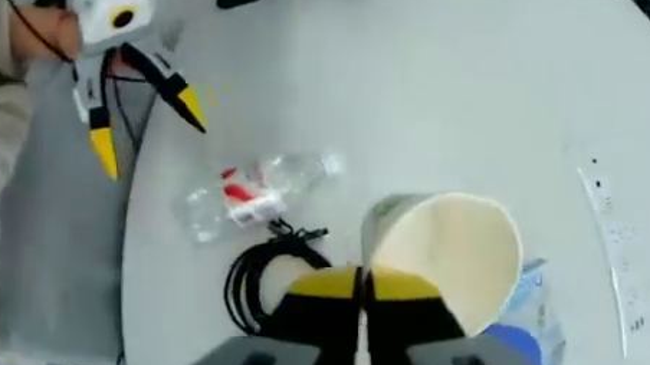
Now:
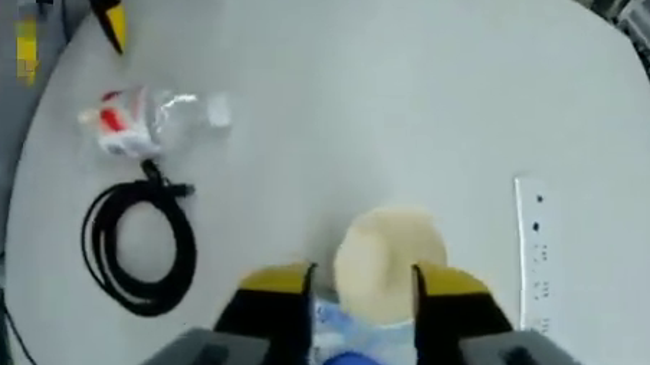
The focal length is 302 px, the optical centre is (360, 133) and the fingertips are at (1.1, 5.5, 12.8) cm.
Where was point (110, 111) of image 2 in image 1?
[233, 186]
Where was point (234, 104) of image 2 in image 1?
[333, 153]
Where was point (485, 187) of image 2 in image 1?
[549, 165]
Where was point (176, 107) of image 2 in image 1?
[281, 168]
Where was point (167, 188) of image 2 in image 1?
[303, 237]
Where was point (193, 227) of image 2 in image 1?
[332, 262]
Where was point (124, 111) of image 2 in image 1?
[249, 183]
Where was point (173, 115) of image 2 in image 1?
[288, 175]
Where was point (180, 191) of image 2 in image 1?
[312, 236]
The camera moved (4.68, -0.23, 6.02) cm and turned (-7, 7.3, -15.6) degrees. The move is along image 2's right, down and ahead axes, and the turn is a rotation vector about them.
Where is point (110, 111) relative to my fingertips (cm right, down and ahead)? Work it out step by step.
In image 1: (233, 186)
Lens distortion: too large to triangulate
Depth ≈ 17.5 cm
Right of the camera ≈ -19.6 cm
Down from the camera ≈ -1.7 cm
From the fingertips = (right, down, depth) - fingertips = (-19.6, -1.7, 17.5) - (1.1, 5.5, 12.8) = (-20.7, -7.2, 4.7) cm
If I closed now, would that point be between the fingertips? no
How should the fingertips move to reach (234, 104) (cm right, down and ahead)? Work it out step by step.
In image 1: (333, 153)
Lens distortion: too large to triangulate
Depth ≈ 26.3 cm
Right of the camera ≈ -11.7 cm
Down from the camera ≈ -2.7 cm
From the fingertips = (right, down, depth) - fingertips = (-11.7, -2.7, 26.3) - (1.1, 5.5, 12.8) = (-12.8, -8.2, 13.5) cm
If I closed now, would that point be between the fingertips? no
